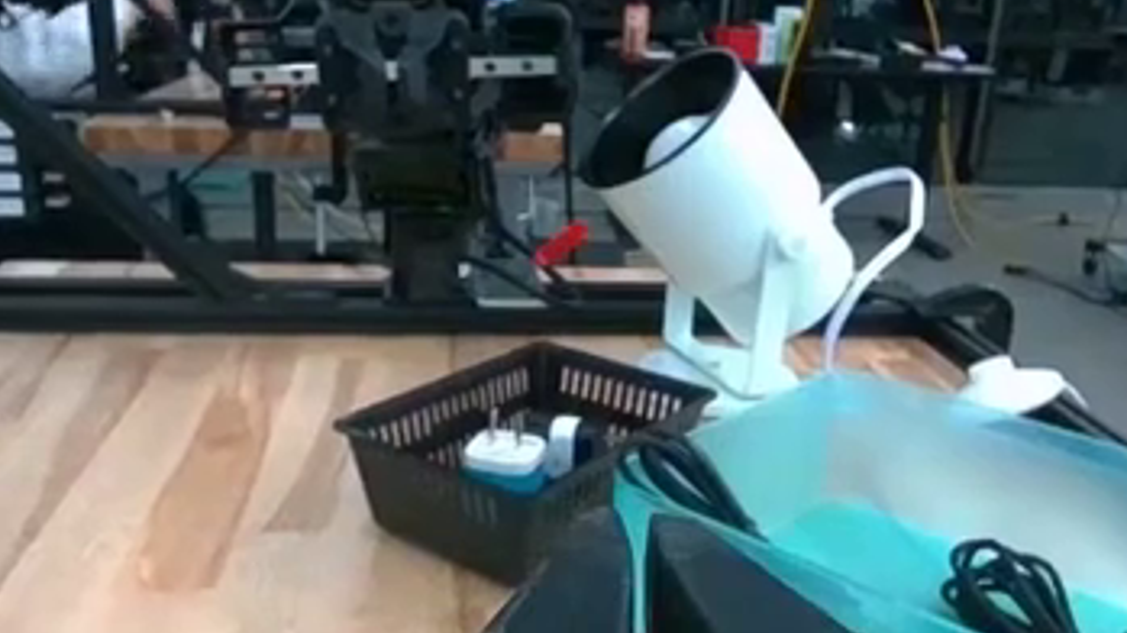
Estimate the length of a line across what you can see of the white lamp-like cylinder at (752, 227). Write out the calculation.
Real size ≈ 18.2 cm
Endpoints: (619, 110), (847, 310)
Apparent size = √((847 - 619)² + (310 - 110)²) = 303 px
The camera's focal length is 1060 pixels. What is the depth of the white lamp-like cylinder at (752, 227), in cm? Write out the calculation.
Distance = focal length · real size / apparent size = 1060 · 18.2 / 303 = 63.7 cm
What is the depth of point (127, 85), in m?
1.88
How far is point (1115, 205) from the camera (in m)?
4.44
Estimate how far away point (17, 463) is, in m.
0.54
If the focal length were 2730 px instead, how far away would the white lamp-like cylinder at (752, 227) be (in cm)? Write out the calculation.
Distance = focal length · real size / apparent size = 2730 · 18.2 / 303 = 164.0 cm
